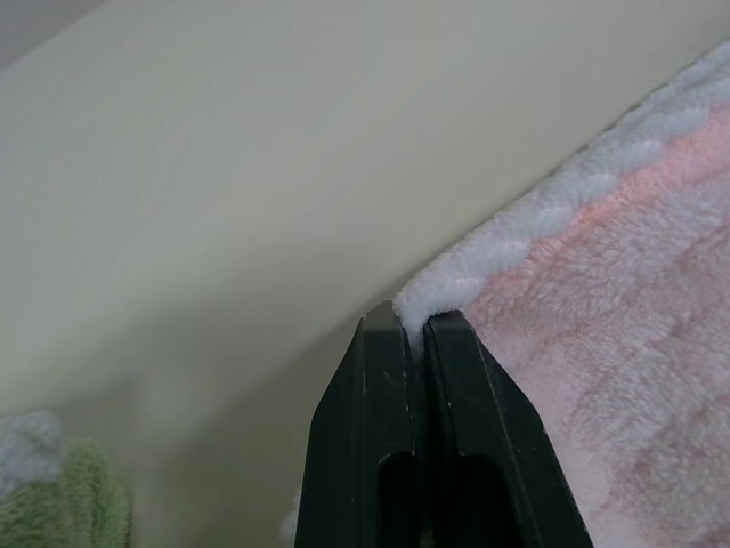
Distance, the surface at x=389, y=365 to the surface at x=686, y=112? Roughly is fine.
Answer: About 4 in.
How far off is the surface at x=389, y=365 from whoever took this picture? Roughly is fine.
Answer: About 3 in.
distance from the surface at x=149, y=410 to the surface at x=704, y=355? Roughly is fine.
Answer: About 5 in.
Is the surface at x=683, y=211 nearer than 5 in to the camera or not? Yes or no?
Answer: Yes.
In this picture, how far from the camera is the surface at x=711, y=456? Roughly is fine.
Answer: About 3 in.
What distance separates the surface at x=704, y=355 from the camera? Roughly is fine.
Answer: About 3 in.
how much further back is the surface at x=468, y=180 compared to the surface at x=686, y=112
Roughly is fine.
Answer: About 1 in.
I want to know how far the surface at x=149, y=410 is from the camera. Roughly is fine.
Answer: About 5 in.
